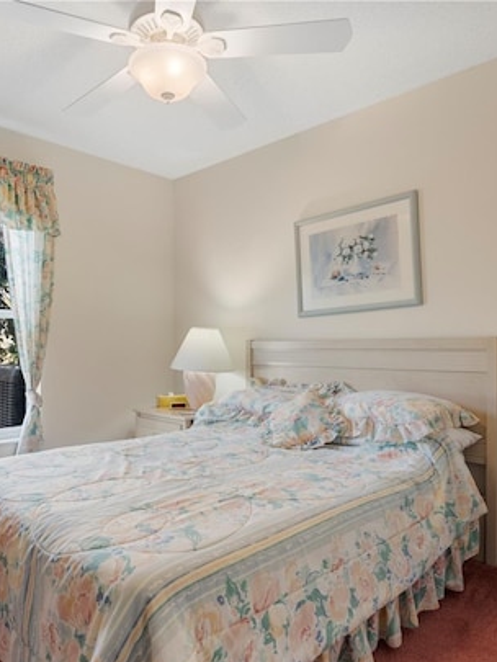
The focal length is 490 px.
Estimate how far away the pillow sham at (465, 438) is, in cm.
226.8
